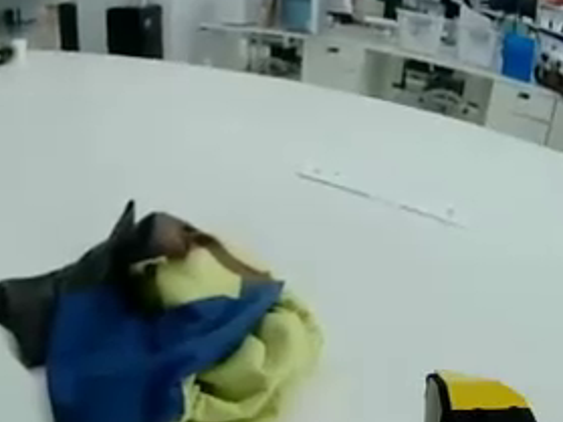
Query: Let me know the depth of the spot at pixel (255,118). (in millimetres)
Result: 935 mm
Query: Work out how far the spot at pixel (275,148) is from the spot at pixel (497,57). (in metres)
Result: 2.097 m
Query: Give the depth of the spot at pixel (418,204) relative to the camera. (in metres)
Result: 0.646 m
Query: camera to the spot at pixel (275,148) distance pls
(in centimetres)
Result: 78.7 cm
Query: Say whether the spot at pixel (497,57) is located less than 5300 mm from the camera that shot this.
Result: yes
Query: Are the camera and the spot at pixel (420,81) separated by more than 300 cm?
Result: yes
